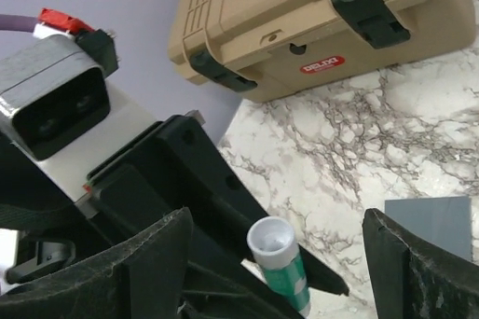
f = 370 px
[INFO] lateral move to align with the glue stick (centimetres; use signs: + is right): -0.2
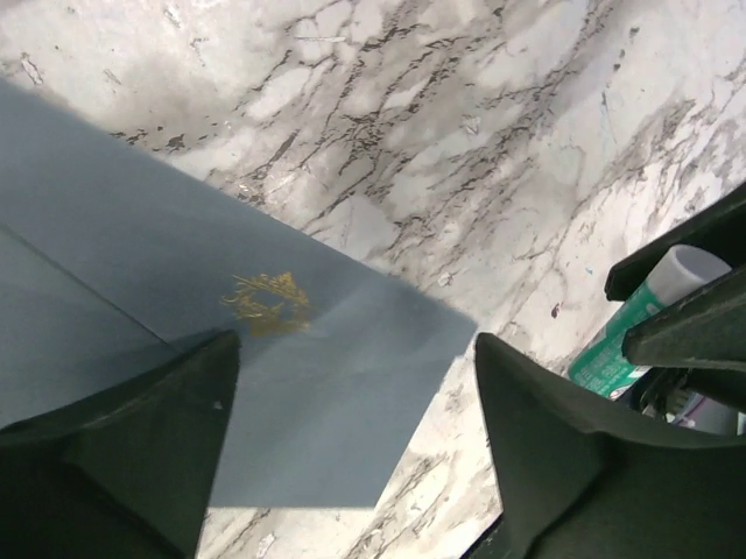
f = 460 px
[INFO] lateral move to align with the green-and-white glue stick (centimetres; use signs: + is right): +9.3
